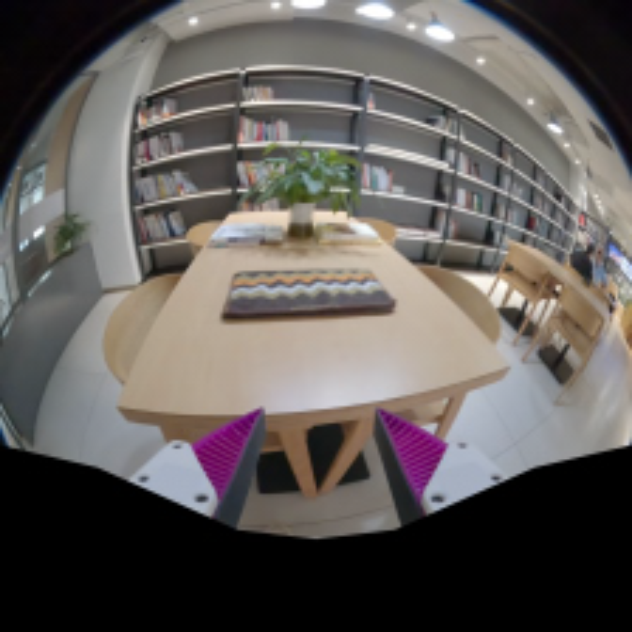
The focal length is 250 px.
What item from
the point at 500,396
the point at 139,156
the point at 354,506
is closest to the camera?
the point at 354,506

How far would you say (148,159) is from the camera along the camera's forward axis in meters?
1.516

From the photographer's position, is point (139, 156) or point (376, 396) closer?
point (376, 396)

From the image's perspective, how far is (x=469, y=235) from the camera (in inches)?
106.35

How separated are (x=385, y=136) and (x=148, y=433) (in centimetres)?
298.9

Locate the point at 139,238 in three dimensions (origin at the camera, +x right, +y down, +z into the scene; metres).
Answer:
(-1.816, -0.789, 1.952)

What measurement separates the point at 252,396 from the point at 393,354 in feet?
0.756

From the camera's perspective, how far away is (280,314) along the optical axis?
464mm

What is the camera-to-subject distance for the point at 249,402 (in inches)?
11.89

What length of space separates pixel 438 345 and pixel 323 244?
0.554m

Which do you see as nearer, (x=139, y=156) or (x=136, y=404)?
(x=136, y=404)

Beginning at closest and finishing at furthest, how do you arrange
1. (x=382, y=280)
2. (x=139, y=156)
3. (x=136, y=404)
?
(x=136, y=404)
(x=382, y=280)
(x=139, y=156)

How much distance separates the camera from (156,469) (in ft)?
0.224

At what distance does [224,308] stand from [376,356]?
0.993ft

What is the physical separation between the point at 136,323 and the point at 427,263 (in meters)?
2.956

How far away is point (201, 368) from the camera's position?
342 millimetres

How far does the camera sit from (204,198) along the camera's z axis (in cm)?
207.4

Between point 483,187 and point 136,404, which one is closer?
point 136,404

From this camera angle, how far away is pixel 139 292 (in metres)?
0.580

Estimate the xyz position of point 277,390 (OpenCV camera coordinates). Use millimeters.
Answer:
(-52, 102, 321)

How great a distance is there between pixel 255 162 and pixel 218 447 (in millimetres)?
2429

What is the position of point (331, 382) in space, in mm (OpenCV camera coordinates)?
(21, 94, 338)

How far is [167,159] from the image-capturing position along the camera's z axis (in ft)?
5.027
